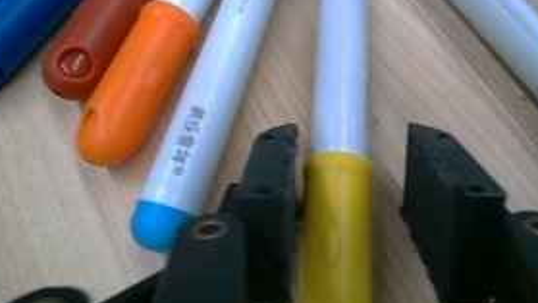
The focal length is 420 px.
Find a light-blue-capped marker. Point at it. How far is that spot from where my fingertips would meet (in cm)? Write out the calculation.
Where the fingertips would meet: at (350, 154), depth ≈ 11.2 cm
Light-blue-capped marker: at (178, 184), depth ≈ 9.7 cm
Ahead = object depth - fingertip depth = 9.7 - 11.2 = -1.5 cm
Right of the fingertips ≈ -4.1 cm
Down from the fingertips ≈ 0.6 cm
Straight-line distance = √(ahead² + right² + down²) = √((-1.5)² + (-4.1)² + 0.6²) = 4.4 cm
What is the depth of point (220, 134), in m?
0.11
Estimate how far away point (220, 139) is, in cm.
10.7
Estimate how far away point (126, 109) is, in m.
0.11
